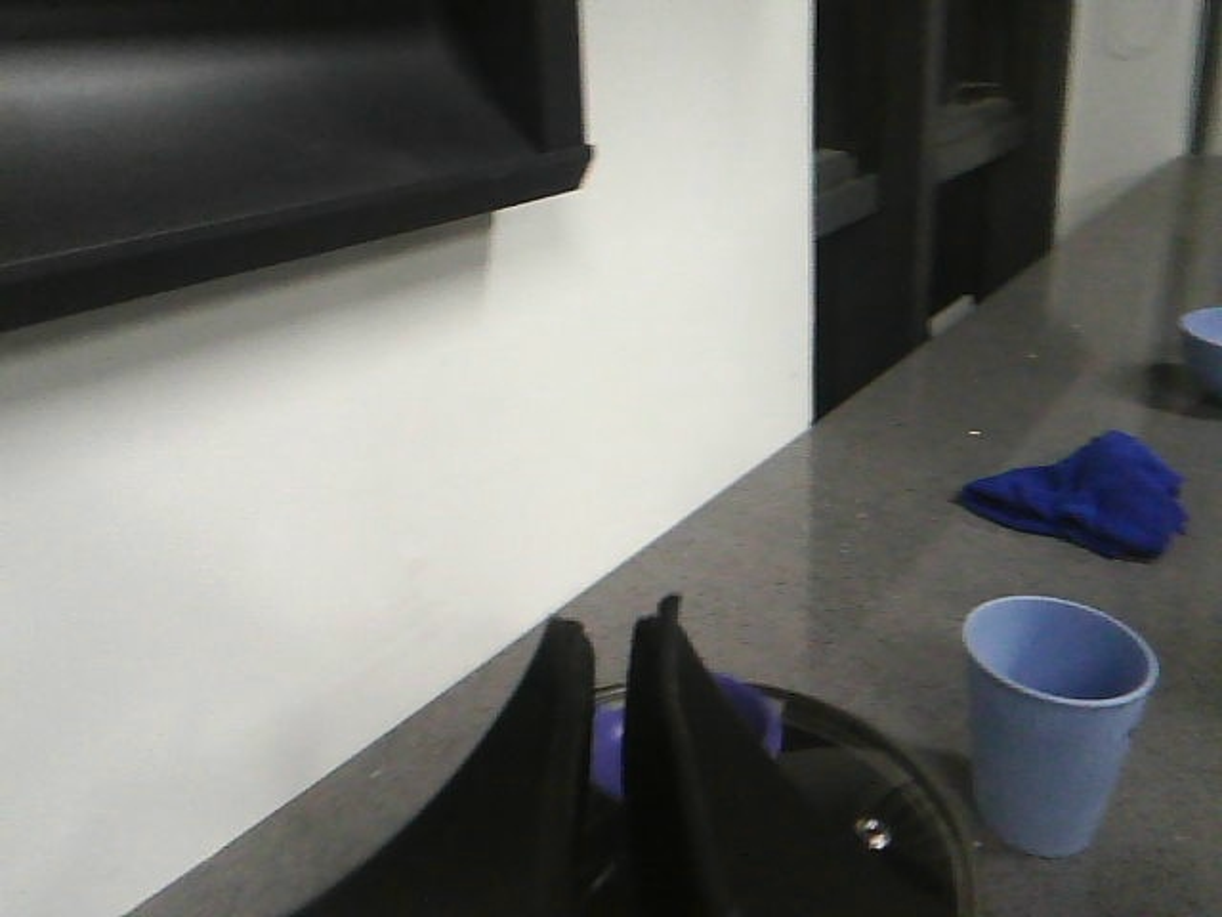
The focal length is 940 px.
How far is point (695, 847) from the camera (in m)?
0.07
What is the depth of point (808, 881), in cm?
6.8
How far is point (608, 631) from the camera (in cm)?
64.5
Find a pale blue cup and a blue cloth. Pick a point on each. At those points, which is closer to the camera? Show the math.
Pale blue cup: pixel (1056, 723), depth ≈ 42.2 cm
Blue cloth: pixel (1081, 495), depth ≈ 73.7 cm
Depths: 42.2 < 73.7
Closer to the camera: pale blue cup
